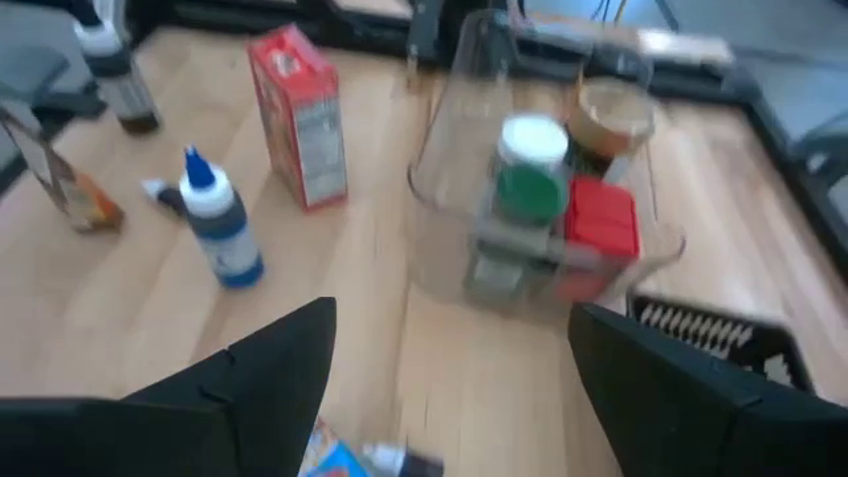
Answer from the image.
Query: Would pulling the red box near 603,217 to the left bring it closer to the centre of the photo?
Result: Yes.
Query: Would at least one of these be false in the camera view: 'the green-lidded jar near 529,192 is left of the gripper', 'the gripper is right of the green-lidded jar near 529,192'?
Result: Yes.
